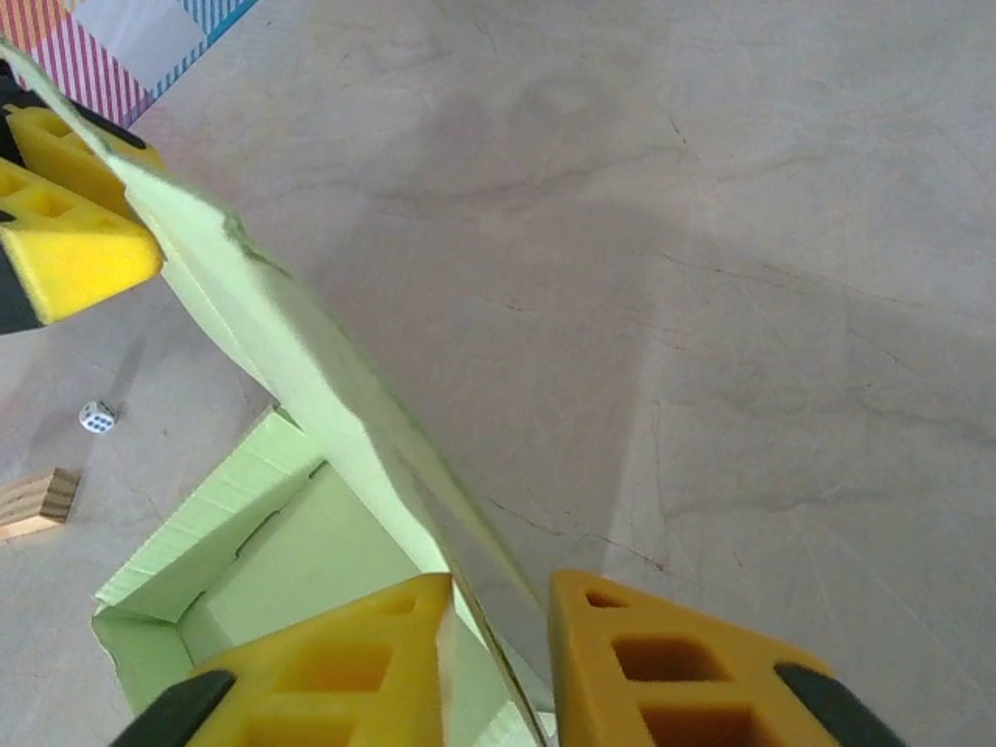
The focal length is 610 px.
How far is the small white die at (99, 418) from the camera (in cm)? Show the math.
Real span ≈ 2.0 cm
Endpoints: (81, 409), (114, 426)
Apparent span = √((114 - 81)² + (426 - 409)²) = 37 px
Depth = focal length × real span / apparent span = 610 × 2.0 / 37 = 33.0 cm
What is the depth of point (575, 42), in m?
0.35
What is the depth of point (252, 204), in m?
0.41
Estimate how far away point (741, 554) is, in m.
0.19
